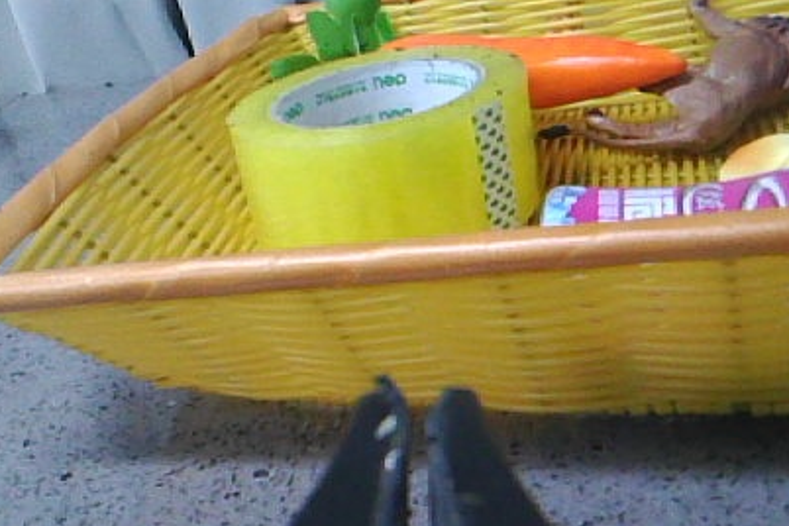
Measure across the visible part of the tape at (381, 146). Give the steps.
Physical size ≈ 10.5 cm
Opposite edges: (238, 162), (534, 130)
Apparent size = sqrt((534 - 238)^2 + (162 - 130)^2) = 298 px
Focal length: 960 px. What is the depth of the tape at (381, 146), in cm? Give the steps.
Depth = focal length * physical size / apparent size = 960 * 10.5 / 298 = 33.8 cm
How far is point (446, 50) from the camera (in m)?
0.386
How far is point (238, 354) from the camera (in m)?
0.249
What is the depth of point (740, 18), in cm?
41.8
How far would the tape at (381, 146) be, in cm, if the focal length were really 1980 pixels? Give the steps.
Depth = focal length * physical size / apparent size = 1980 * 10.5 / 298 = 69.8 cm
